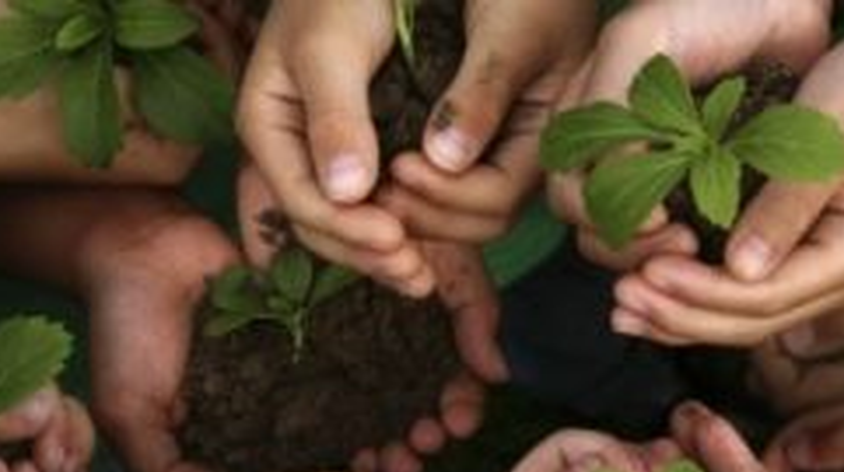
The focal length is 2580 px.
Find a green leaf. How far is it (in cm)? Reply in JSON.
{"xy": [89, 106], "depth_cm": 90.6}
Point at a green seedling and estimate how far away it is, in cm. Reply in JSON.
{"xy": [684, 148], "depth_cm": 81.4}
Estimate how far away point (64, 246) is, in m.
0.992
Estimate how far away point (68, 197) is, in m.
1.001
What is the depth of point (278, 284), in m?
0.926
